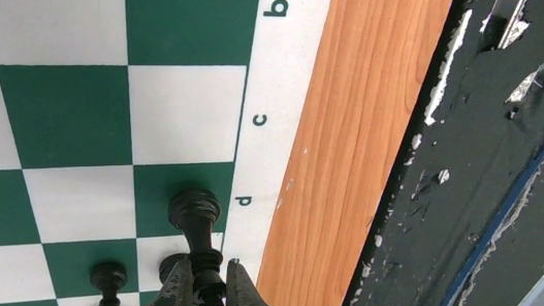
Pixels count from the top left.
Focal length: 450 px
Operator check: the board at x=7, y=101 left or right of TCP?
Left, as far as I can tell.
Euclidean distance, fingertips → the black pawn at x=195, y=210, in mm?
Distance is 25 millimeters.
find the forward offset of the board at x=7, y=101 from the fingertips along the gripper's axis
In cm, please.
The board at x=7, y=101 is 2.9 centimeters ahead.
